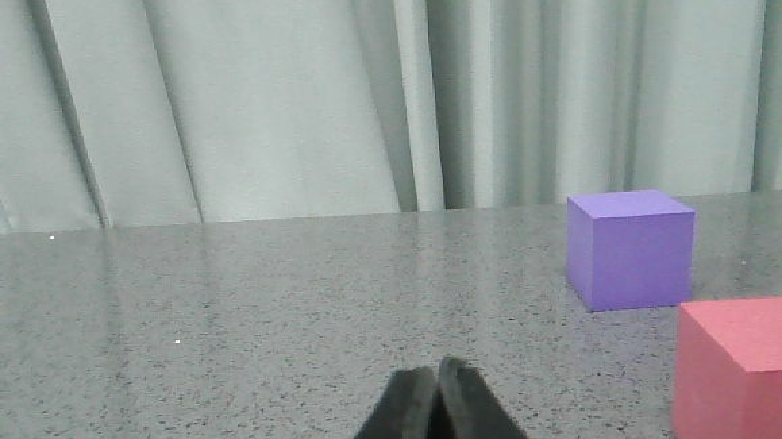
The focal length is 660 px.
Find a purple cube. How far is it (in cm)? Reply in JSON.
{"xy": [628, 238], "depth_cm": 39.2}
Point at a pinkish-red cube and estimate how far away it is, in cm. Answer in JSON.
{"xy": [770, 369], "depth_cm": 21.4}
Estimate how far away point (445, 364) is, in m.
0.132
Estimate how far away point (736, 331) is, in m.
0.241
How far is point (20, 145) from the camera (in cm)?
62.4
